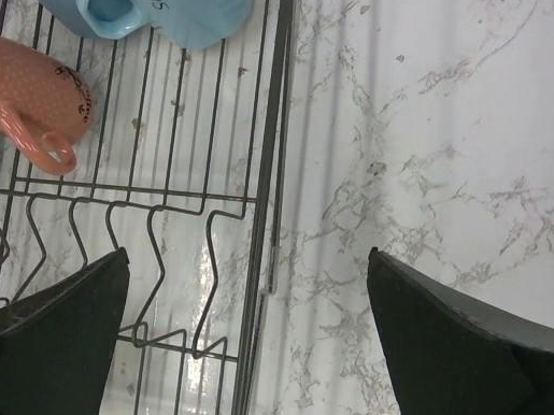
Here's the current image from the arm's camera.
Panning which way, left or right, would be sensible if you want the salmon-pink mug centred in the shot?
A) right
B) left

B)

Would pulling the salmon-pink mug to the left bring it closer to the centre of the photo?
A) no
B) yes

A)

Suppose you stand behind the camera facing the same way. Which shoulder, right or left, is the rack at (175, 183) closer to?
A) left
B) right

A)

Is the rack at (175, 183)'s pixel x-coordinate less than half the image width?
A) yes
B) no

A)

